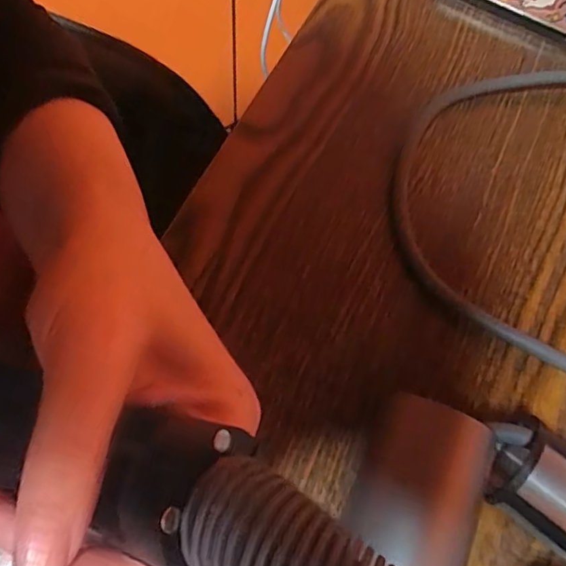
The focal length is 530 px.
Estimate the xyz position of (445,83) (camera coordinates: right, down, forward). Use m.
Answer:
(0.082, -0.102, 0.262)

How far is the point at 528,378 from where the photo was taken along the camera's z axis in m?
0.219

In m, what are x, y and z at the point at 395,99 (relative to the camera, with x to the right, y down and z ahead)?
(0.056, -0.092, 0.256)

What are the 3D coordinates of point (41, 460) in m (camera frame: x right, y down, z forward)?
(-0.053, 0.038, 0.118)

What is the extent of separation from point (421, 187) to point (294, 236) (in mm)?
64

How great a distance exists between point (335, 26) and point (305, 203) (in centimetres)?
10.6

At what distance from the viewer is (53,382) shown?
12.6 cm

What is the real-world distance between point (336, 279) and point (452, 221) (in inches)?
2.39

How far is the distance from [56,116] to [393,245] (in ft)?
0.507

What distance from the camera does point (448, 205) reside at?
0.243 meters

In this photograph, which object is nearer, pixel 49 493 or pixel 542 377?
pixel 49 493

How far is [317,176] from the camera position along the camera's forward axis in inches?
9.61

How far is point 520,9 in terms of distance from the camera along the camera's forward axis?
27.3 centimetres

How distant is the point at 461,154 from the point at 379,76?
5.7 cm

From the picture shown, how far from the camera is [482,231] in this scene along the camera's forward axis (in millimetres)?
238

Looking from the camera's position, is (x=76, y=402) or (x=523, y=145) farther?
(x=523, y=145)

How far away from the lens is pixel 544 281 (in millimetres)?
234

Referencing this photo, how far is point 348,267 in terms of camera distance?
0.230 metres

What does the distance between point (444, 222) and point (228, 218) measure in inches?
3.82

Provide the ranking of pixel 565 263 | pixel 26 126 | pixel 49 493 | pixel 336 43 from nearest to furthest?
pixel 49 493 → pixel 26 126 → pixel 565 263 → pixel 336 43

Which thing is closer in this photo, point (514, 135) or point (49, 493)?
point (49, 493)

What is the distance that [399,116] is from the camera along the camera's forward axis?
0.254 m

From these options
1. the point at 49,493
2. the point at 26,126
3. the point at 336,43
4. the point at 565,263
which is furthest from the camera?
the point at 336,43
